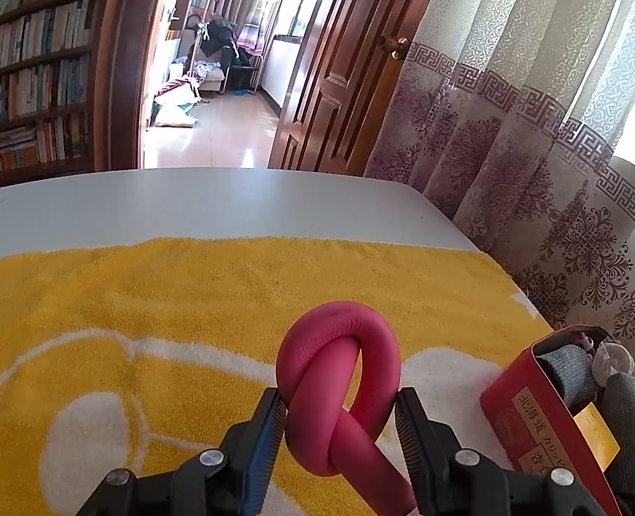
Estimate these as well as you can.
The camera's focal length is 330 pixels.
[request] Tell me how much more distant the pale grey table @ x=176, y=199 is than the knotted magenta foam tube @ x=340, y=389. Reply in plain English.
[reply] Roughly 23.6 centimetres.
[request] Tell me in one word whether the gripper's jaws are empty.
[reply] No
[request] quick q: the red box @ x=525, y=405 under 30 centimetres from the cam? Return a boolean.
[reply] true
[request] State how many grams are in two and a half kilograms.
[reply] 2,500 grams
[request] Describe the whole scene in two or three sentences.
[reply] A black two-fingered gripper holds a pinkish-red, knotted, tube-like object above a table partly covered by a yellow and white towel. A red box holding dark grey fabric items sits on the right, near a patterned curtain. In the background, a bookshelf stands beside an open wooden door that leads to another bright room.
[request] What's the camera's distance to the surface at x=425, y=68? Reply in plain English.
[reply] Around 58.9 centimetres.
